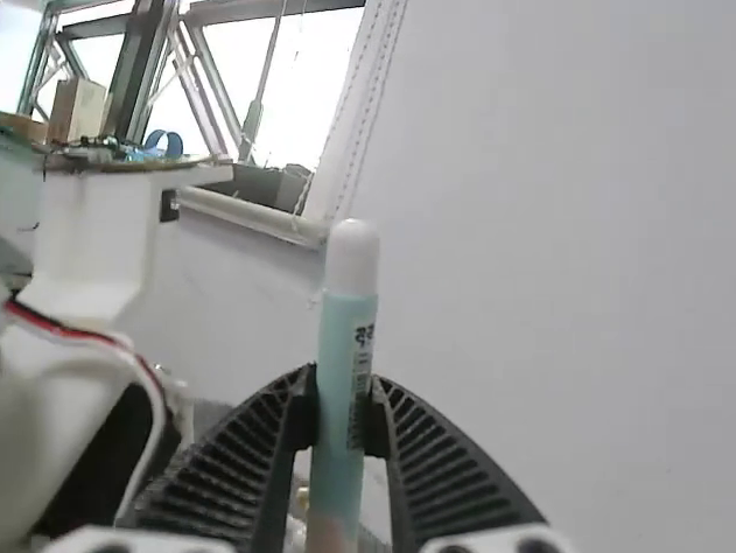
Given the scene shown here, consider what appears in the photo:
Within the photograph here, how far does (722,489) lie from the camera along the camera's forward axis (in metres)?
0.399

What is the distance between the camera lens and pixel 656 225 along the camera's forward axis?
0.453 m

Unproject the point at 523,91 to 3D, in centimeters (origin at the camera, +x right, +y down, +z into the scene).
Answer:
(16.2, -19.4, 55.0)

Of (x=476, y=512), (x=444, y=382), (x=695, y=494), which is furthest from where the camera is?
(x=444, y=382)

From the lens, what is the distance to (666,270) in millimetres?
442

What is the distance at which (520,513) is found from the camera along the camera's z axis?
0.268ft

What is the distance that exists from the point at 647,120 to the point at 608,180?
0.060 metres

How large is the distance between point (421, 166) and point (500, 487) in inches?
22.11

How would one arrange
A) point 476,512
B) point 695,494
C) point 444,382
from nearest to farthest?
point 476,512 < point 695,494 < point 444,382

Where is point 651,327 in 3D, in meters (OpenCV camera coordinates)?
(0.241, 0.043, 0.445)

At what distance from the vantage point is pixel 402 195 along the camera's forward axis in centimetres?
63.6

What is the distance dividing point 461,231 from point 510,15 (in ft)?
0.781

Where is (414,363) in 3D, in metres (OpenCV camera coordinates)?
(0.053, 0.098, 0.593)

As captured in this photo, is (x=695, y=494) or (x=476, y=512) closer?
(x=476, y=512)

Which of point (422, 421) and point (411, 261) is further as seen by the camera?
point (411, 261)

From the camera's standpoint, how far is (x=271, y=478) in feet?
0.301

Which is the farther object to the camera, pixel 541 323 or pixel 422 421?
pixel 541 323

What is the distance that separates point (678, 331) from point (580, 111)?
0.226 meters

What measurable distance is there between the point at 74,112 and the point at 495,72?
1.196 meters

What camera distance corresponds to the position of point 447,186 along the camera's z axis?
1.957 feet

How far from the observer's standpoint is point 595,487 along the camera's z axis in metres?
0.461

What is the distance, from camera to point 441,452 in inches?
3.84

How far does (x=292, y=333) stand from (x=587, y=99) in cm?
45.9
